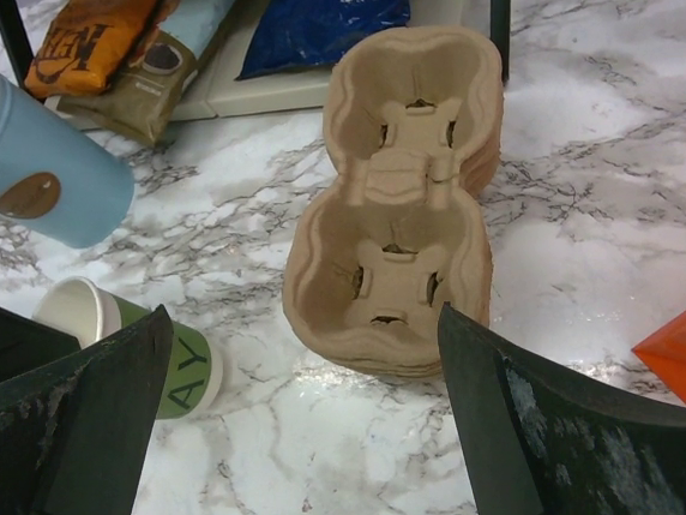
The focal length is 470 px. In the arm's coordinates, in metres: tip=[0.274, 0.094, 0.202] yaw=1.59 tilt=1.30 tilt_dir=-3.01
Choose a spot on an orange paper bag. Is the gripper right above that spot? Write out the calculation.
Orange paper bag: pixel (672, 352)
Going straight down, the gripper lands at: (388, 378)
Offset right in the image ≈ 0.137 m
Offset up in the image ≈ 0.008 m
Image right, in the arm's axes = (cos(yaw), sin(yaw)) = (cos(1.59), sin(1.59)) = (-0.019, 1.000)
Image up, in the arm's axes = (-sin(yaw), cos(yaw)) = (-1.000, -0.019)
Move = offset right × image right + offset up × image up = 0.137 × (-0.019, 1.000) + 0.008 × (-1.000, -0.019) = (-0.011, 0.137) m
Goal = tip + move = (0.274, 0.094) + (-0.011, 0.137) = (0.263, 0.231) m
Distance to move = √((-0.011)² + 0.137²) = 0.137 m
Lined up (within 0.02 m)? 0.137 ≥ 0.02, so no
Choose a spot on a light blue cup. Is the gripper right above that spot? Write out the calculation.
Light blue cup: pixel (16, 162)
Going straight down, the gripper lands at: (388, 378)
Offset right in the image ≈ -0.276 m
Offset up in the image ≈ 0.177 m
Image right, in the arm's axes = (cos(yaw), sin(yaw)) = (cos(1.59), sin(1.59)) = (-0.019, 1.000)
Image up, in the arm's axes = (-sin(yaw), cos(yaw)) = (-1.000, -0.019)
Move = offset right × image right + offset up × image up = -0.276 × (-0.019, 1.000) + 0.177 × (-1.000, -0.019) = (-0.172, -0.279) m
Goal = tip + move = (0.274, 0.094) + (-0.172, -0.279) = (0.102, -0.185) m
Distance to move = √((-0.172)² + (-0.279)²) = 0.328 m
Lined up (within 0.02 m)? 0.328 ≥ 0.02, so no
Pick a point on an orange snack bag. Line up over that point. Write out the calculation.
Orange snack bag: pixel (94, 31)
Going straight down, the gripper lands at: (388, 378)
Offset right in the image ≈ -0.262 m
Offset up in the image ≈ 0.342 m
Image right, in the arm's axes = (cos(yaw), sin(yaw)) = (cos(1.59), sin(1.59)) = (-0.019, 1.000)
Image up, in the arm's axes = (-sin(yaw), cos(yaw)) = (-1.000, -0.019)
Move = offset right × image right + offset up × image up = -0.262 × (-0.019, 1.000) + 0.342 × (-1.000, -0.019) = (-0.337, -0.268) m
Goal = tip + move = (0.274, 0.094) + (-0.337, -0.268) = (-0.063, -0.174) m
Distance to move = √((-0.337)² + (-0.268)²) = 0.431 m
Lined up before the move (within 0.02 m)? 0.431 ≥ 0.02, so no
